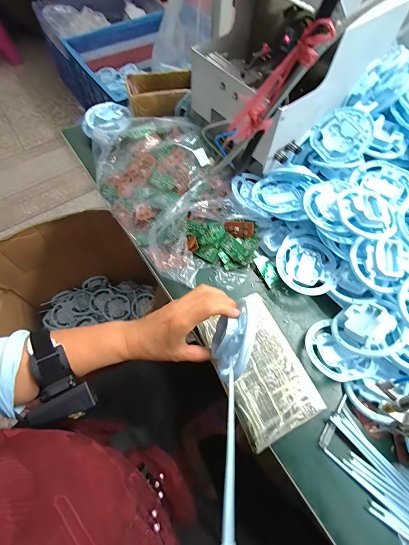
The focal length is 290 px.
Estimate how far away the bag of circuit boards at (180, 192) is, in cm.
54.6
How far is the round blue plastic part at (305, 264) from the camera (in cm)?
50.6
